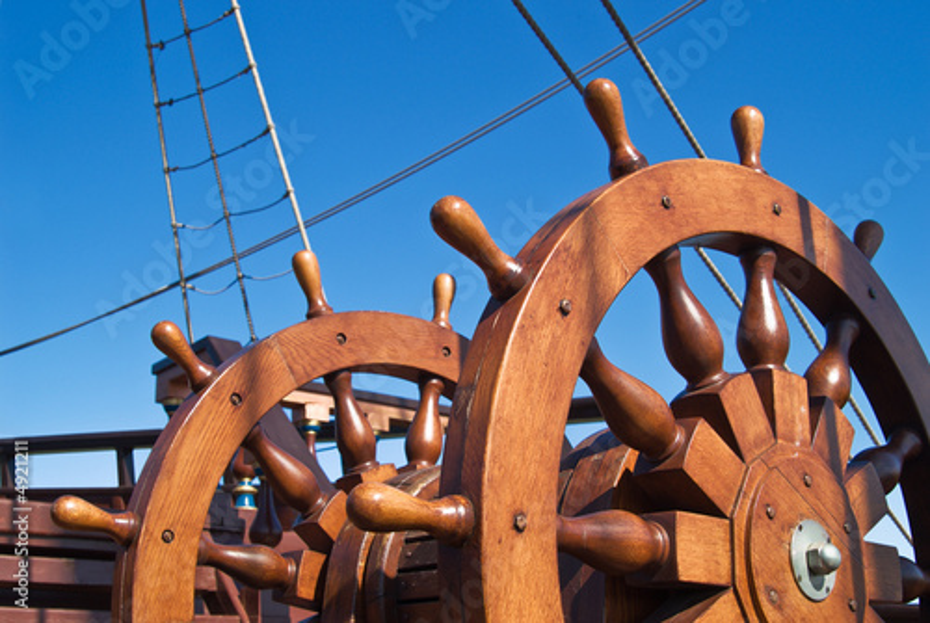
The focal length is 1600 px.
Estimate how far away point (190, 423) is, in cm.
299.2
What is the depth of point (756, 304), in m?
2.634
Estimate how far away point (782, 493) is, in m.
2.433
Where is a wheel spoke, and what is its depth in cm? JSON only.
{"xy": [761, 315], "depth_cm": 262.1}
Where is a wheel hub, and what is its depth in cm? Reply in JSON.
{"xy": [813, 560], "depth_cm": 240.0}
